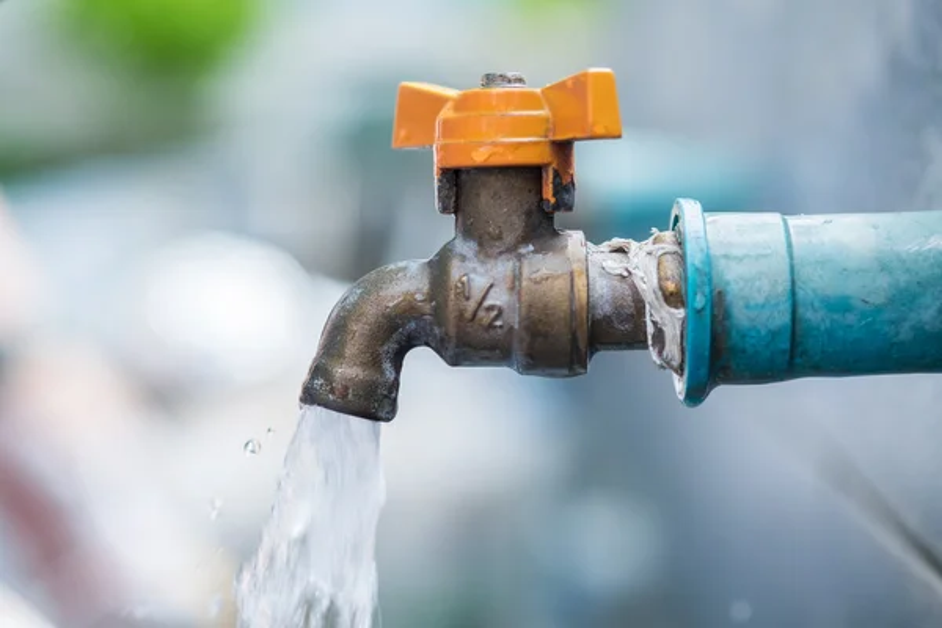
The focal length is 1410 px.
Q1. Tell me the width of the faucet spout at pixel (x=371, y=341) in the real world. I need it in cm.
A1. ~1.6 cm

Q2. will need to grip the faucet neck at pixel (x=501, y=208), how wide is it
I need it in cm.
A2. ~1.9 cm

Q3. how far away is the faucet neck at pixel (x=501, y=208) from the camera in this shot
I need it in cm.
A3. ~27.0 cm

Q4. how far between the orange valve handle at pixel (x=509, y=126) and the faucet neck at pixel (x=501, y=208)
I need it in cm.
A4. ~1.7 cm

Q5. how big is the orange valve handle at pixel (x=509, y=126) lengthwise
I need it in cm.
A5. ~4.2 cm

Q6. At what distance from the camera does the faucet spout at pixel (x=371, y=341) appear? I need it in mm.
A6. ~272 mm

